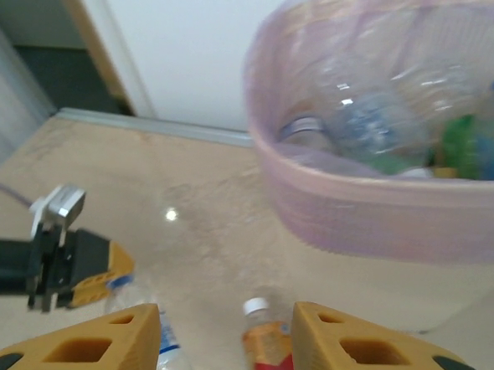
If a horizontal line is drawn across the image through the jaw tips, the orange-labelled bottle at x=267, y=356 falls below it.
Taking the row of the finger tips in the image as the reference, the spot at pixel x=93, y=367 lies below it.
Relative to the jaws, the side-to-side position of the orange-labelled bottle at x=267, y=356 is 4.4 centimeters right.
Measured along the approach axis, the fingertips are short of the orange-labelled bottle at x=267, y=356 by 17.3 centimeters.
